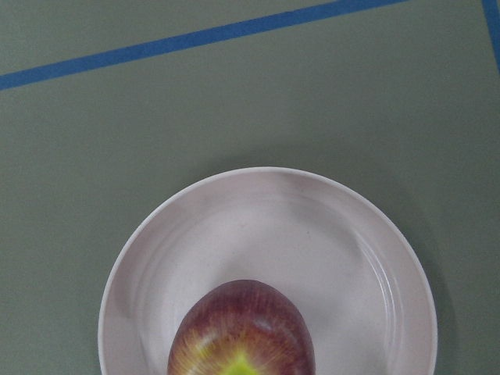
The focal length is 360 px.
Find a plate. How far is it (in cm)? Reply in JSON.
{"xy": [291, 230], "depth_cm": 23.8}
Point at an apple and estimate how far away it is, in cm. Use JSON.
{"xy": [244, 330], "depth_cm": 16.9}
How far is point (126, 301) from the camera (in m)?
0.229
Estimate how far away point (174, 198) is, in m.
0.218
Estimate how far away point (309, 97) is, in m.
0.244
